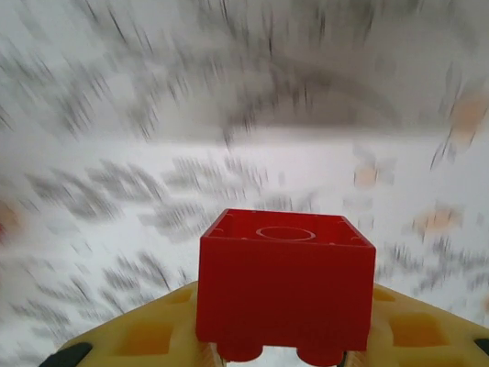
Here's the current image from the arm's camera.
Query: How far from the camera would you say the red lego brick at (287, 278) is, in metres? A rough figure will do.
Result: 0.06 metres
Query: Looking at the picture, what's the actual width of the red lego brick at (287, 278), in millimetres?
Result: 31 millimetres
